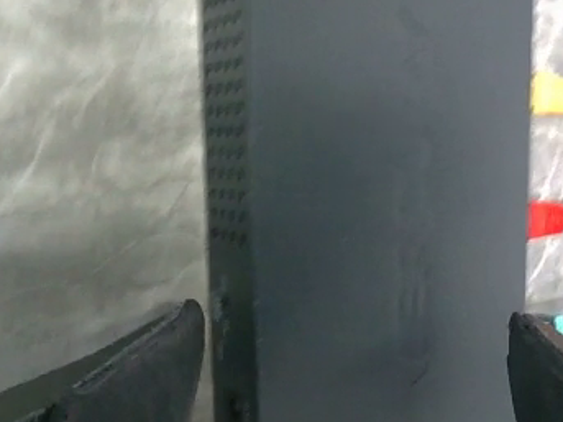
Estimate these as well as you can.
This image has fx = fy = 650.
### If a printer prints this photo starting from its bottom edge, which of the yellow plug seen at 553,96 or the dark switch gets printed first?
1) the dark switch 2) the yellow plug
1

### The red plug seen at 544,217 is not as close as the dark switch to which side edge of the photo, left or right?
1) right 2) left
2

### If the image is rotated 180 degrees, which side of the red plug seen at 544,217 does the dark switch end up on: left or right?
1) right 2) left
1

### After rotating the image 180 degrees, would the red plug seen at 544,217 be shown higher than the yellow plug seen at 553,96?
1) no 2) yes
2

